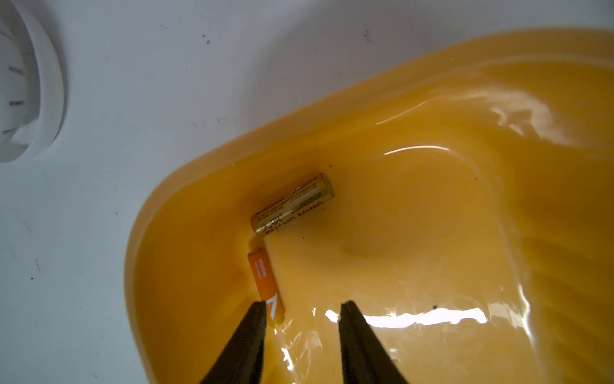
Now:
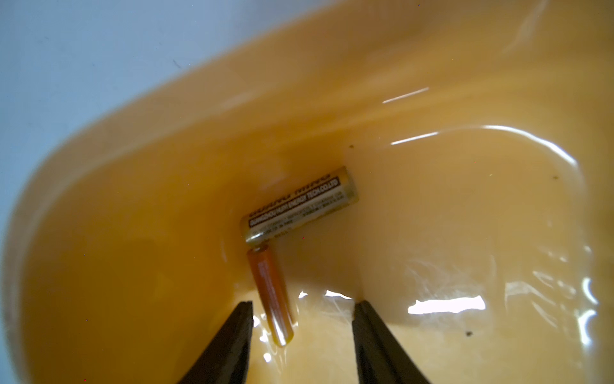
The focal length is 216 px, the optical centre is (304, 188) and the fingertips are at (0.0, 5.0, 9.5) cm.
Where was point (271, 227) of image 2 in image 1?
[271, 222]
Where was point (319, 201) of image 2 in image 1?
[305, 200]
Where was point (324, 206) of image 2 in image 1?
[308, 204]
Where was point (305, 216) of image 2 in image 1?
[294, 211]
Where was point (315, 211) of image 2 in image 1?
[302, 208]
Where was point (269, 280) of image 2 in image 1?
[264, 274]
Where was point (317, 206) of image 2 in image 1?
[303, 204]
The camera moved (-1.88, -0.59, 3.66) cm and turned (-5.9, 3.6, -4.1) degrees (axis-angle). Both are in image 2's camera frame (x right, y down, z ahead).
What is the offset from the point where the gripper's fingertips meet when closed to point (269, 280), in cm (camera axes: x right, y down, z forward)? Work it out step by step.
Same point in image 1: (264, 274)
Lens distortion: small
With the camera's turn undone = (264, 274) rotated by (5.9, -3.6, 4.1) degrees = (246, 247)
Shift in y = 247 - 280 = -33 px
Pixels from centre = 247 - 188 = 59 px
Depth = (focal length * move down - pixels from centre * move ahead) / shift = (216 * (-0.59) - 59 * 3.66) / (-33) = (-127.44 - 215.94) / (-33) = -343.38 / (-33) = 10.4 cm
Right of the camera ≈ -1.7 cm
Down from the camera ≈ 4.1 cm
Offset = (right, down, depth) - fingertips = (-1.7, 4.1, 10.4) - (0.0, 5.0, 9.5) = (-1.7, -0.9, 0.9) cm
Between the fingers? maybe
